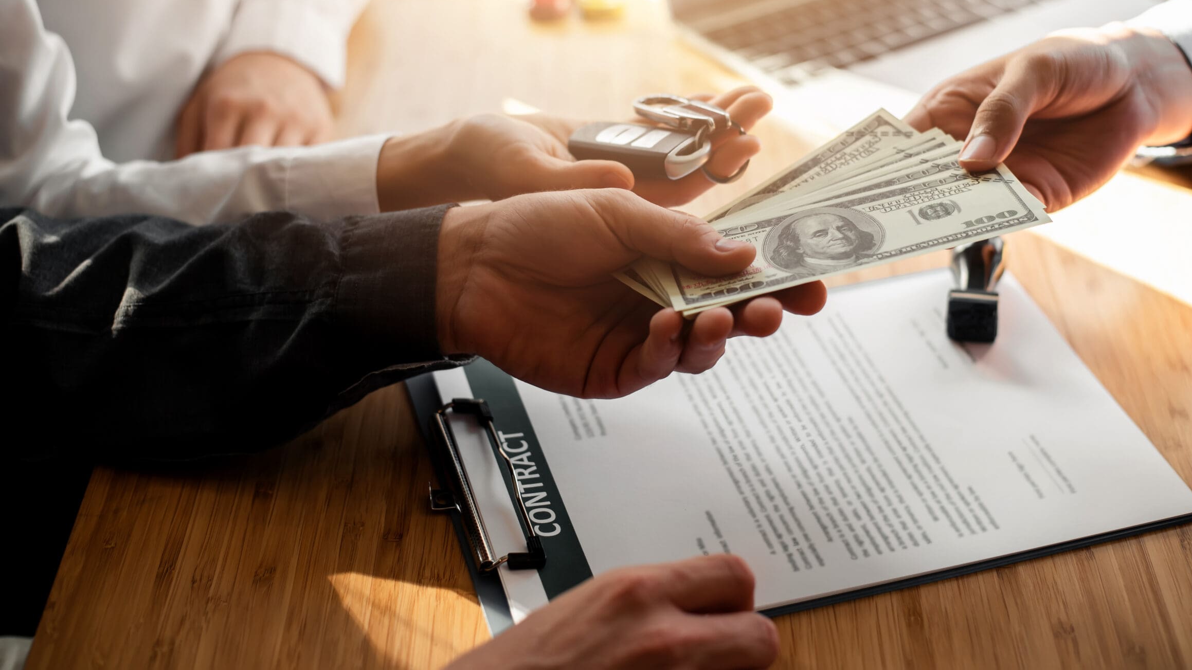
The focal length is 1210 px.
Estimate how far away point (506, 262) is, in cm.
47.4
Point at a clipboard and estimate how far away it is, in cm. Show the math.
Position in the image: (644, 548)
Opposite edges: (440, 482), (1171, 469)
Span in the image = √((1171 - 440)² + (482 - 469)²) = 731 px
Physical span ≈ 27.3 cm
Depth = focal length · physical span / span in the image = 1210 · 27.3 / 731 = 45.2 cm
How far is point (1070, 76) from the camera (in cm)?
54.3
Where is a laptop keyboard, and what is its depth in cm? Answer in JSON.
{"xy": [899, 8], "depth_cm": 74.2}
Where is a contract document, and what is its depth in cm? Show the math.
Position in the image: (820, 456)
Opposite edges: (471, 475), (1143, 436)
Span in the image = √((1143 - 471)² + (475 - 436)²) = 673 px
Physical span ≈ 26.1 cm
Depth = focal length · physical span / span in the image = 1210 · 26.1 / 673 = 46.9 cm
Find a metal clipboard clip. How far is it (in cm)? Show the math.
Position in the image: (466, 495)
Opposite edges: (445, 404), (510, 567)
Span in the image = √((510 - 445)² + (567 - 404)²) = 175 px
Physical span ≈ 6.5 cm
Depth = focal length · physical span / span in the image = 1210 · 6.5 / 175 = 44.9 cm
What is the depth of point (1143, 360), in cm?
51.5
